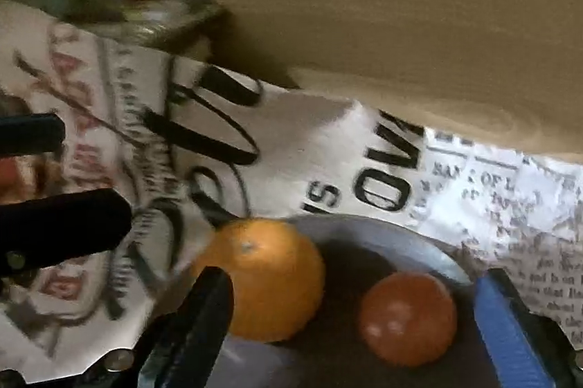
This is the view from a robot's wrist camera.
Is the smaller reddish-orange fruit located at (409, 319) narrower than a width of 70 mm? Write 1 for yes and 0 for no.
1
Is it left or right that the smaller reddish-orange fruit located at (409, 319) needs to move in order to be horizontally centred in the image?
left
